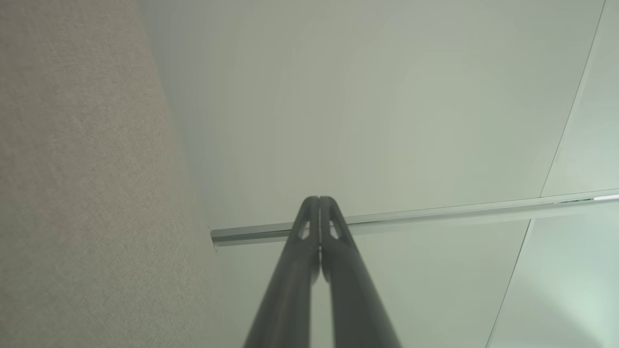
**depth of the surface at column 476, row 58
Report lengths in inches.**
17.8

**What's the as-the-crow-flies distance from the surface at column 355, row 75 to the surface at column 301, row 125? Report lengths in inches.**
5.5

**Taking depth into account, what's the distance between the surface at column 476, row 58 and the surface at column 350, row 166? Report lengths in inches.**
12.0

